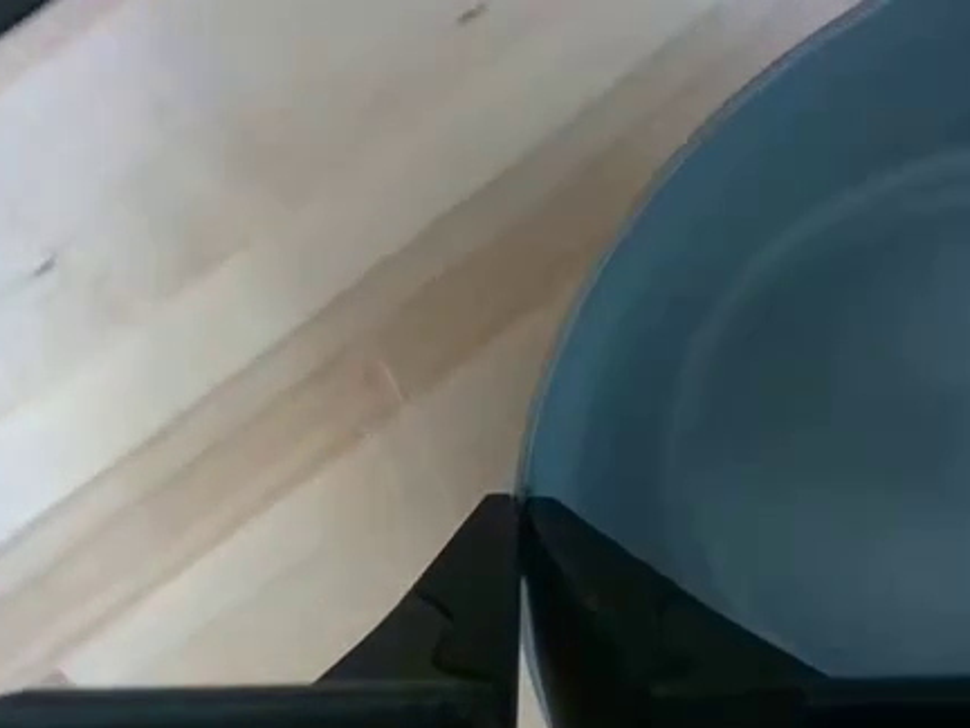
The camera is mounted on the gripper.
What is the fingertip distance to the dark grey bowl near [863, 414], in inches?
2.5 in.
